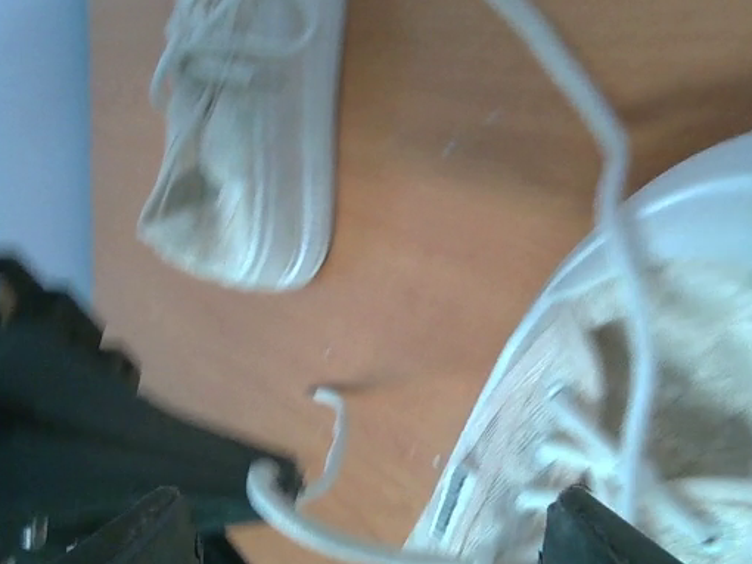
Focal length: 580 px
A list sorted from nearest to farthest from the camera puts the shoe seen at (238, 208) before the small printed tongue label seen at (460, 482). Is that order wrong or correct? wrong
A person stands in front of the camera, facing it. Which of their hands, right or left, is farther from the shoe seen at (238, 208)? left
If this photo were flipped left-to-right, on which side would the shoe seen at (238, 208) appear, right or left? right
